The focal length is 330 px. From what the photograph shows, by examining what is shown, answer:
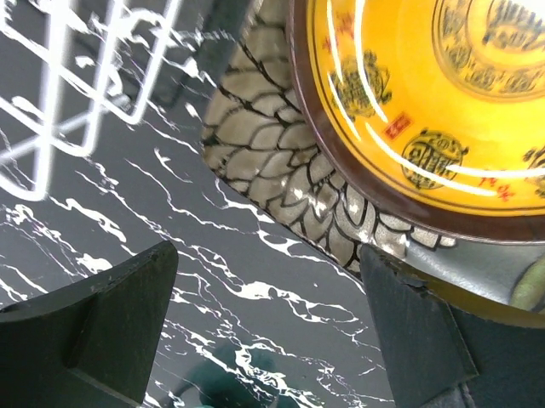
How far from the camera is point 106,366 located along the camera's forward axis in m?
0.084

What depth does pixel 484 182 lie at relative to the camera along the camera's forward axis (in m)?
0.124

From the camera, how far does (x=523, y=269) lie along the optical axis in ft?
0.449

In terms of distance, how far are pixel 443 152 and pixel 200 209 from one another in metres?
0.137

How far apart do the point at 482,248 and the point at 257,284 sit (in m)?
0.131

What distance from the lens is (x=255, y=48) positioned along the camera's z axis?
12.5cm

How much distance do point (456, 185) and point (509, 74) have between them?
41mm

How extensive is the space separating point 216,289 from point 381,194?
14.6 centimetres

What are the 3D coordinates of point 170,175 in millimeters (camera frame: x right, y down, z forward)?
(-62, -19, 199)

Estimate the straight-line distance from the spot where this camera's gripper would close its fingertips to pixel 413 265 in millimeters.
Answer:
67

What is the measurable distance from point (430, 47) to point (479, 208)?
0.205 feet

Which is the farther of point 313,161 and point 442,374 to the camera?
point 313,161

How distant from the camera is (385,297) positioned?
0.118 meters

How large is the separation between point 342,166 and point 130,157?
0.443ft

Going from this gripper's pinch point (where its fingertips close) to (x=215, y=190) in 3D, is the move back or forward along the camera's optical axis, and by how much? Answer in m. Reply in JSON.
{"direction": "forward", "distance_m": 0.044}

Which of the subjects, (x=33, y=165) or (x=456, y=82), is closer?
(x=456, y=82)

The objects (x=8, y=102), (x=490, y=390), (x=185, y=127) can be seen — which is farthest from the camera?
(x=8, y=102)

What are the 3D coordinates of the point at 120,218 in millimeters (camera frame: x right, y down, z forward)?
(-108, 8, 233)

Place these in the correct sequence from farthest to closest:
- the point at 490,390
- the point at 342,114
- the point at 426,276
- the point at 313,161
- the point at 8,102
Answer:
1. the point at 8,102
2. the point at 313,161
3. the point at 342,114
4. the point at 426,276
5. the point at 490,390

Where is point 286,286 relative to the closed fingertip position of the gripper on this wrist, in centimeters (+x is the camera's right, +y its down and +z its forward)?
(1.0, 3.1, 6.2)

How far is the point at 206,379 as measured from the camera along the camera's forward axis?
11.89 inches

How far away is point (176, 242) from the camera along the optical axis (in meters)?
0.226

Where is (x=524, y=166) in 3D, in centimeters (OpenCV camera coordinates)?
(9.0, -1.5, 11.8)

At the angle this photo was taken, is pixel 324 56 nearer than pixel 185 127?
Yes

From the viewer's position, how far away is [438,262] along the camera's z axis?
0.486 feet

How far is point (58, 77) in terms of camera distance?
7.55 inches

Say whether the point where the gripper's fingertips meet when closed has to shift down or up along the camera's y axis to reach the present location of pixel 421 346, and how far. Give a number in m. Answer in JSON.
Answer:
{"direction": "down", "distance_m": 0.019}
